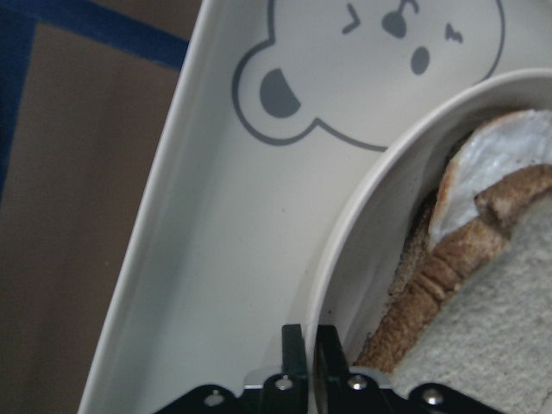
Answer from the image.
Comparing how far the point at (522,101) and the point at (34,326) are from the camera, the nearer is the point at (34,326).
